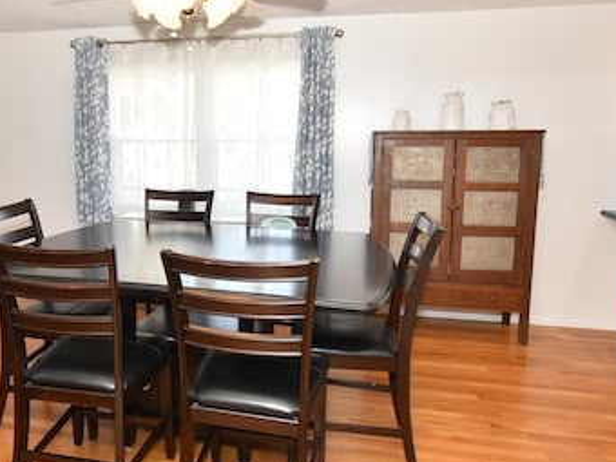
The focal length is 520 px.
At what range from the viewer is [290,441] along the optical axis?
2.26 metres

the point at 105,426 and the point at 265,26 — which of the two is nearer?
the point at 105,426

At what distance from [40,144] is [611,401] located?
14.6 ft

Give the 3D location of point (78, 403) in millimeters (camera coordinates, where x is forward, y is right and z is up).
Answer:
(1779, -813, -608)

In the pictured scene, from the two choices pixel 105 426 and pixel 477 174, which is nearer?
pixel 105 426

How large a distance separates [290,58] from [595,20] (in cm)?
207

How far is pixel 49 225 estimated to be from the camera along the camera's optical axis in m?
4.41

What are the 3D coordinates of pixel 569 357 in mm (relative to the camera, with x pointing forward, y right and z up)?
(3687, 1631, -800)

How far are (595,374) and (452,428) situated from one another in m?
1.24

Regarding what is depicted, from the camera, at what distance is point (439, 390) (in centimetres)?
311

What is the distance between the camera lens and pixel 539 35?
12.8 feet

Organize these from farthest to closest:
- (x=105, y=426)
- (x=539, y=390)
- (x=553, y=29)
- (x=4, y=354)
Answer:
(x=553, y=29) > (x=539, y=390) > (x=105, y=426) > (x=4, y=354)

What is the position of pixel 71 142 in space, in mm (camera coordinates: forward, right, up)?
(4280, -2062, 772)

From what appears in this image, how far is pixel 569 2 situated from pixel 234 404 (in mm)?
3525

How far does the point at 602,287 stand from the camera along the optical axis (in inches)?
166

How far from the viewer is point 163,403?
7.57 ft

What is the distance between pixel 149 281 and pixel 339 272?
75 centimetres

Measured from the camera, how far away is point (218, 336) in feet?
5.40

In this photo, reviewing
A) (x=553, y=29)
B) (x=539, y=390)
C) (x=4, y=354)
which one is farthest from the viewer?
(x=553, y=29)

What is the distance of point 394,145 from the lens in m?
3.70

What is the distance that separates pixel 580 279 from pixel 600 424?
1559mm

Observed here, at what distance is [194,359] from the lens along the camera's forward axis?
7.60 ft

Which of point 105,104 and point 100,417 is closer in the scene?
point 100,417
